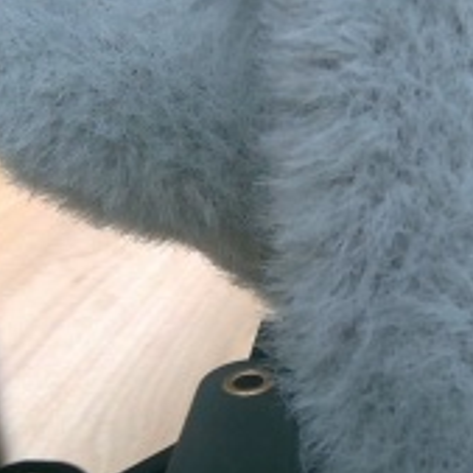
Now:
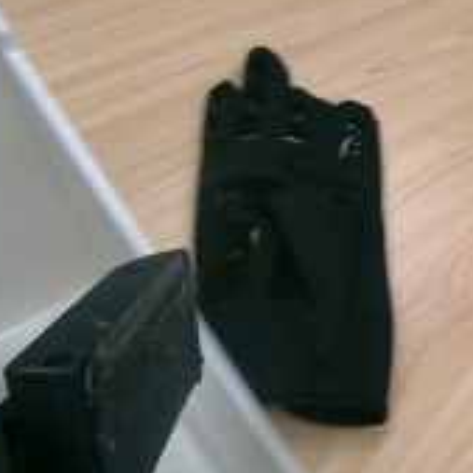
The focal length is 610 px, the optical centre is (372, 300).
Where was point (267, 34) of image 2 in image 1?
out of view
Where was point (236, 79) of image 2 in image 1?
out of view
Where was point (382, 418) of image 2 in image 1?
out of view
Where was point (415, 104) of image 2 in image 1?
[21, 225]
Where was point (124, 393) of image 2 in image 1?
on the gripper
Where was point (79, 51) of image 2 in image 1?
out of view
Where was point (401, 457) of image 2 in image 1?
out of view
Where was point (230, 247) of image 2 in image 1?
out of view
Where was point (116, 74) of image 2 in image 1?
out of view
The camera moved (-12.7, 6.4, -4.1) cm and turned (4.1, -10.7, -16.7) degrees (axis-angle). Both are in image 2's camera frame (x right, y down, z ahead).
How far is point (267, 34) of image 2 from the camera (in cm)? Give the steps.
Match in image 1: out of view, so can't triangulate
Depth ≈ 37.4 cm
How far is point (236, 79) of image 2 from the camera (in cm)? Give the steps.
Match in image 1: out of view, so can't triangulate
Depth ≈ 35.3 cm
